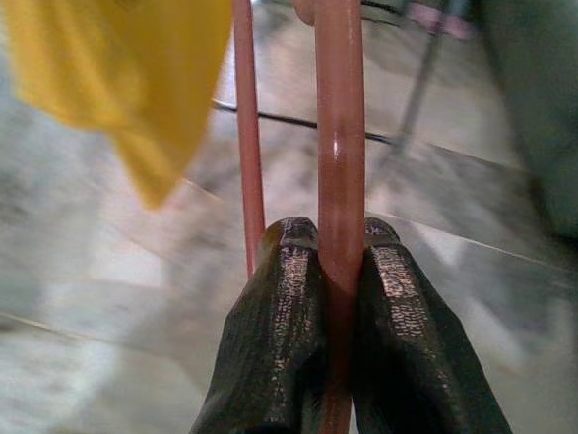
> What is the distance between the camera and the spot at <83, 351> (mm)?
765 millimetres.
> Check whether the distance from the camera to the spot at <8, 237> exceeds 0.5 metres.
Yes.
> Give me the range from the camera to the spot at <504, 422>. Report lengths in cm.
6 centimetres.
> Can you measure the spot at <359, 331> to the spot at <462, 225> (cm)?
105 centimetres.
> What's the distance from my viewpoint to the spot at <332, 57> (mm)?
72 millimetres.
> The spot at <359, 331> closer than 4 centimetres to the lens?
No.
